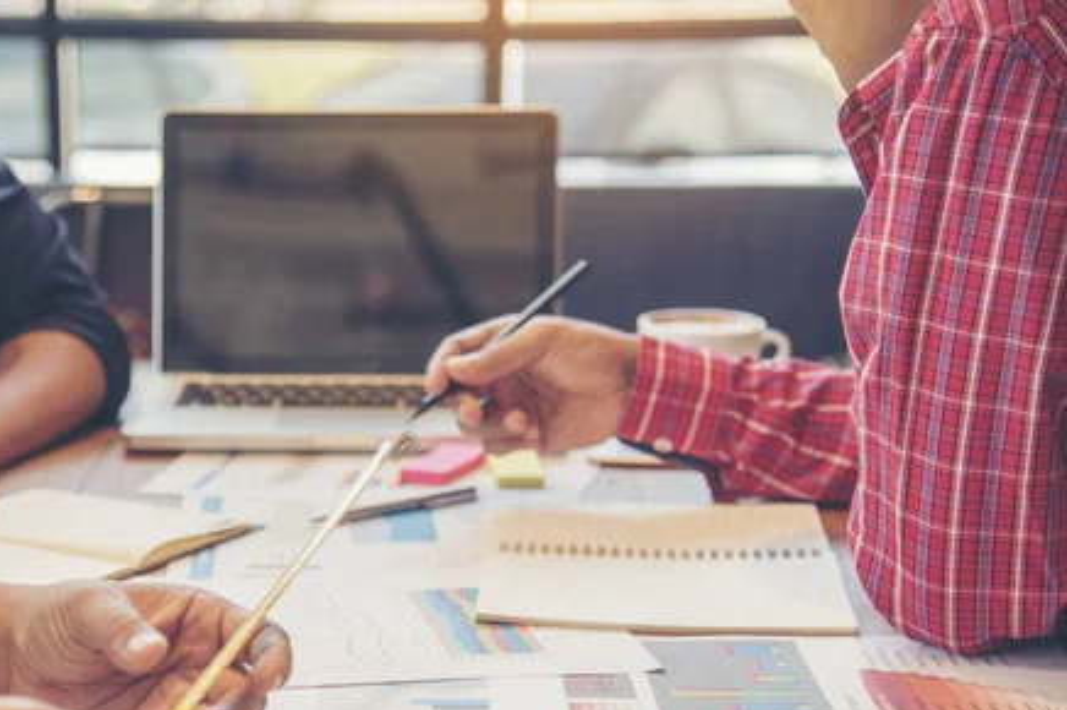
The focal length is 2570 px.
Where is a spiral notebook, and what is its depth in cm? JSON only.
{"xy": [664, 569], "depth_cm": 147.8}
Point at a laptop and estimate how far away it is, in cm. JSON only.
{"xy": [334, 268], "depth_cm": 188.1}
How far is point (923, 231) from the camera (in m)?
1.382
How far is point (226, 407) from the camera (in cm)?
183.2
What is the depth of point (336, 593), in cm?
144.4
